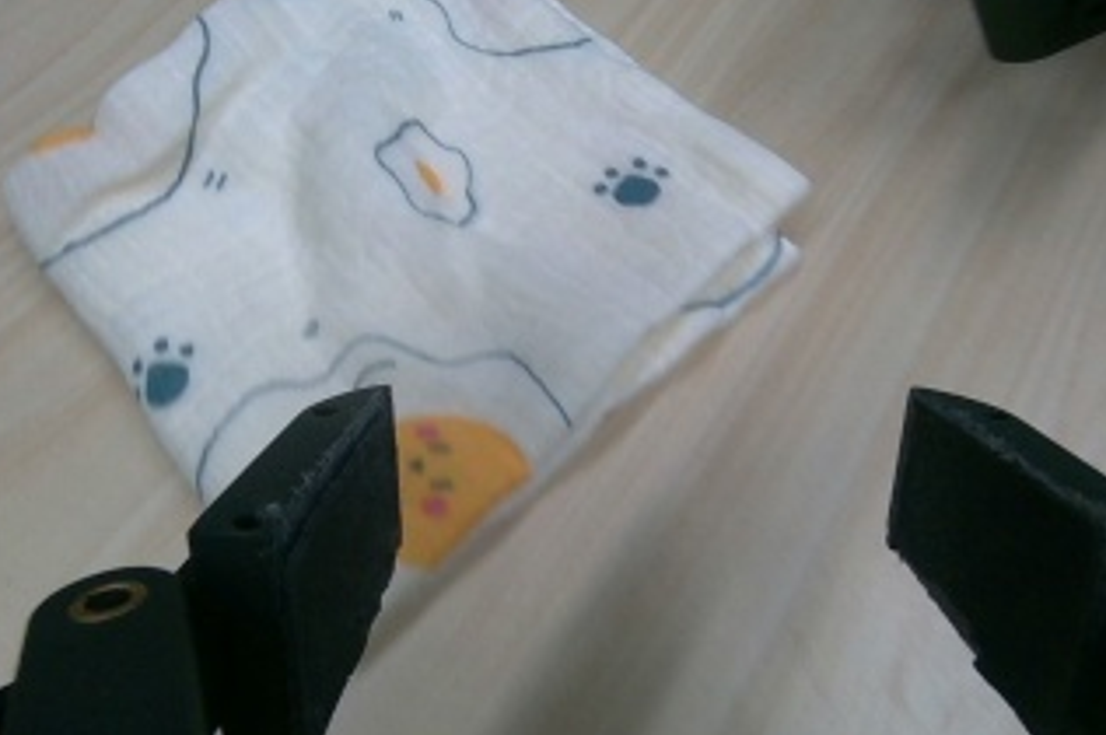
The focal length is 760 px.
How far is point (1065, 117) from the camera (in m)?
0.221
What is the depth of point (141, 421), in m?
0.171
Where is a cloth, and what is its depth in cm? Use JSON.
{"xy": [397, 232], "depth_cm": 17.7}
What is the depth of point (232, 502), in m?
0.071
